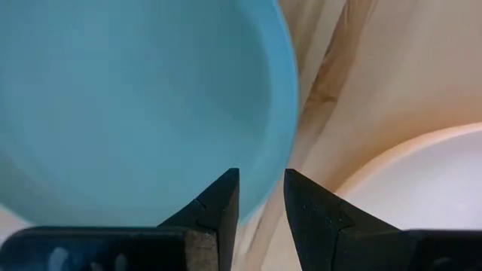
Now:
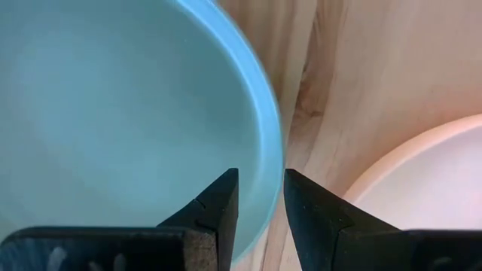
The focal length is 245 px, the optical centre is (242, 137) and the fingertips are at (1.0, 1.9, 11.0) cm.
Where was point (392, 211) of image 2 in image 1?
[383, 207]
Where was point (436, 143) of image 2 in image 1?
[435, 144]
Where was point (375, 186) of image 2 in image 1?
[369, 180]
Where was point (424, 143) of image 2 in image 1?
[424, 142]
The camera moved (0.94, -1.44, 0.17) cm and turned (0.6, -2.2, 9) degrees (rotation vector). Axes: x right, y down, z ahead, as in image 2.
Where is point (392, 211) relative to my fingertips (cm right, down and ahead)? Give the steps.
In image 1: (383, 207)
Lens distortion: small
Corrected for the turn = (383, 207) rotated by (-0.6, 2.2, -9) degrees = (406, 187)
Shift in y = 187 - 211 = -24 px
Pixels from centre = 187 - 137 = 50 px
Depth = (focal length * move down - pixels from centre * move ahead) / shift = (245 * (-1.44) - 50 * 0.17) / (-24) = (-352.8 - 8.5) / (-24) = -361.3 / (-24) = 15.1 cm
Right of the camera = (x - centre x) * depth / focal length = (392 - 242) * 15.1 / 245 = 9.2 cm
Down from the camera = (y - centre y) * depth / focal length = (211 - 137) * 15.1 / 245 = 4.6 cm
Offset = (right, down, depth) - fingertips = (9.2, 4.6, 15.1) - (1.0, 1.9, 11.0) = (8.2, 2.7, 4.1) cm
If I closed now, would that point be between the fingertips? no
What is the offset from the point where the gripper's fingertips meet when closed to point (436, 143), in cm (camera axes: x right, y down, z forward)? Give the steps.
In image 1: (435, 144)
Lens distortion: small
Corrected for the turn = (435, 144) rotated by (-0.6, 2.2, -9) degrees = (450, 115)
Shift in y = 115 - 143 = -28 px
Pixels from centre = 115 - 137 = -22 px
Depth = (focal length * move down - pixels from centre * move ahead) / shift = (245 * (-1.44) - (-22) * 0.17) / (-28) = (-352.8 - (-3.74)) / (-28) = -349.06 / (-28) = 12.5 cm
Right of the camera = (x - centre x) * depth / focal length = (436 - 242) * 12.5 / 245 = 9.9 cm
Down from the camera = (y - centre y) * depth / focal length = (143 - 137) * 12.5 / 245 = 0.3 cm
Offset = (right, down, depth) - fingertips = (9.9, 0.3, 12.5) - (1.0, 1.9, 11.0) = (8.9, -1.6, 1.5) cm
If I closed now, would that point be between the fingertips? no
